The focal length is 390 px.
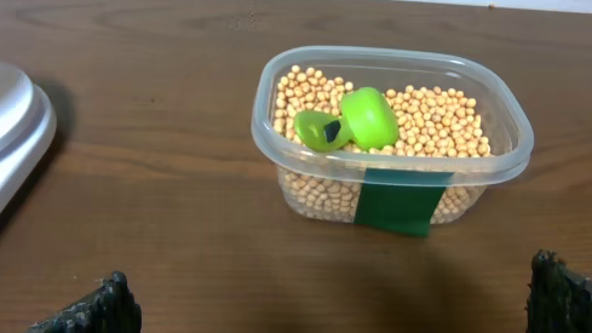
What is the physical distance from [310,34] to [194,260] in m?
0.301

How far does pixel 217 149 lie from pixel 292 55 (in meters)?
0.092

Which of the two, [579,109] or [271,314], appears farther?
[579,109]

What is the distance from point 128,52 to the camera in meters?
0.401

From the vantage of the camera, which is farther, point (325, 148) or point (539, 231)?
point (539, 231)

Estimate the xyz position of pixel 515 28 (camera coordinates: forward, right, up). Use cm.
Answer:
(47.2, 27.4, 17.3)

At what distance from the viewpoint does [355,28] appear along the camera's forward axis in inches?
17.92

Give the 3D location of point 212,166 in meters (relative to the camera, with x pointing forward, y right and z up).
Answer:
(0.288, -0.060, 0.000)

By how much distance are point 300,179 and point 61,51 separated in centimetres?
31.8

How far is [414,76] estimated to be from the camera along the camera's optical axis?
0.274m

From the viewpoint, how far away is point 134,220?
0.252m

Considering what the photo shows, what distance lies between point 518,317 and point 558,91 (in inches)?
10.50

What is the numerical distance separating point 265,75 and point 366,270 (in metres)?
0.131

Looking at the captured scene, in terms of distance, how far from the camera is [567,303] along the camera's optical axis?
73 millimetres

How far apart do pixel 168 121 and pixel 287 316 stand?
0.191 metres

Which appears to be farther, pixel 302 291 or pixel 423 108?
pixel 423 108

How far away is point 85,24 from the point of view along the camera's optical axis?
0.444 m

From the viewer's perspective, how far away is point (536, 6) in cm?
51.2

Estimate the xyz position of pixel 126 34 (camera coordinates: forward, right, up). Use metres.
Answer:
(0.428, -0.179, 0.140)

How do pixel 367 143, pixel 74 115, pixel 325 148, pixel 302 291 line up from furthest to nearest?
pixel 74 115 > pixel 367 143 > pixel 302 291 > pixel 325 148

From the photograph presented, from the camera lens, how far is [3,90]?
11.11 inches

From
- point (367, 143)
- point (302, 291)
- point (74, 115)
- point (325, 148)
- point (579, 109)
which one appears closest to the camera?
point (325, 148)

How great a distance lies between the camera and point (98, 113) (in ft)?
1.083
